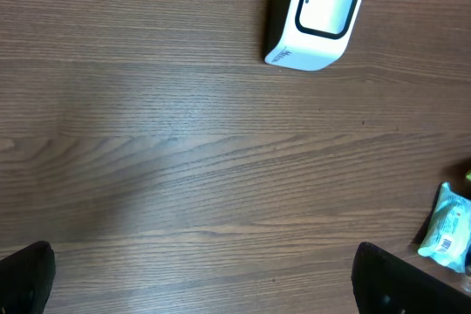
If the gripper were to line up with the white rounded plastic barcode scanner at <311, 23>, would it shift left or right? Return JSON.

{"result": "right"}

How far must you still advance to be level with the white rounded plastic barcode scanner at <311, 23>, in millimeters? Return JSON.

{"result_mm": 290}

